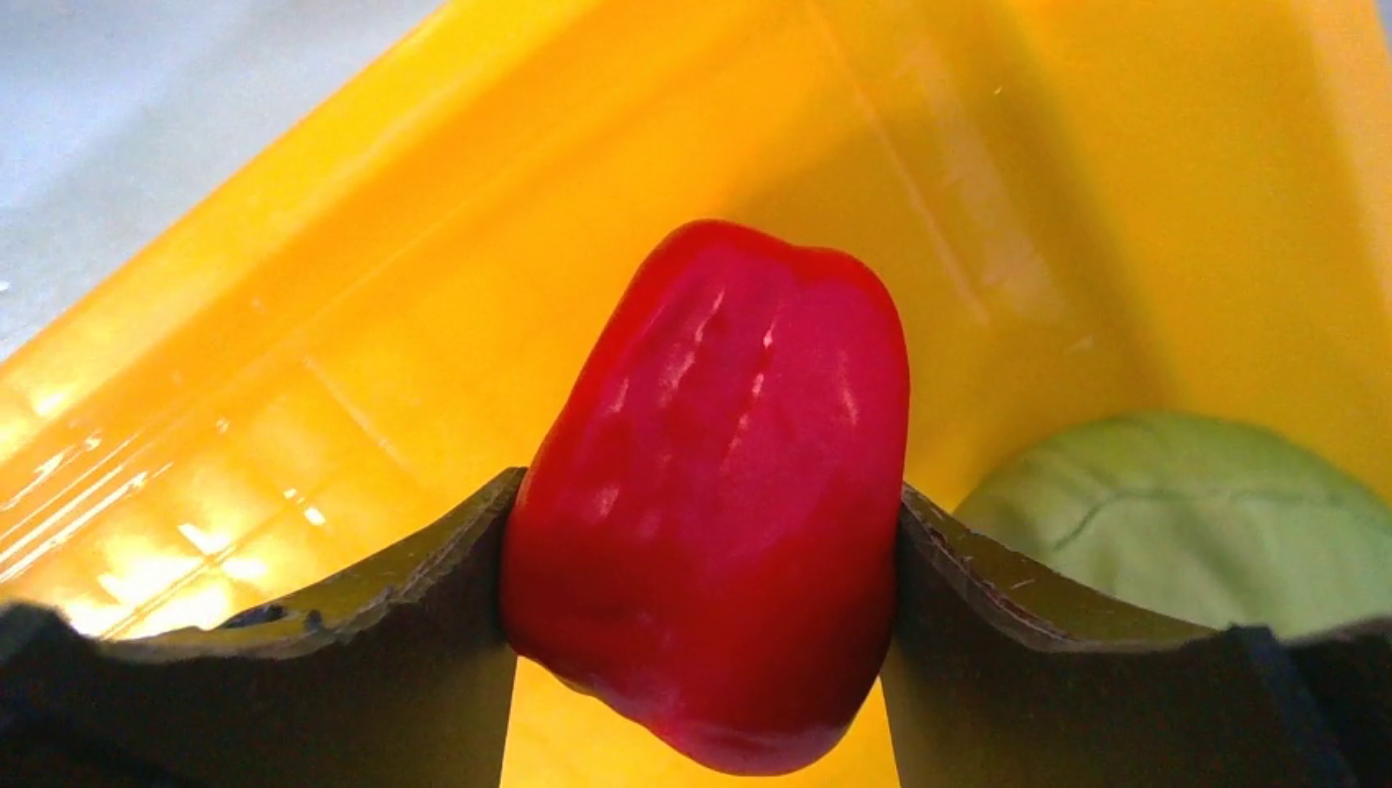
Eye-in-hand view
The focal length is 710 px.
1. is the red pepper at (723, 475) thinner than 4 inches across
yep
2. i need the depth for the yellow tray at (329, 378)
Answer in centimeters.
16
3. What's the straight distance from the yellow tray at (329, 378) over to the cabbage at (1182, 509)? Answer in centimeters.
18
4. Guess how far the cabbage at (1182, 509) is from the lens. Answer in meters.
0.12
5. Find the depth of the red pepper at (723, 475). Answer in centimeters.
11
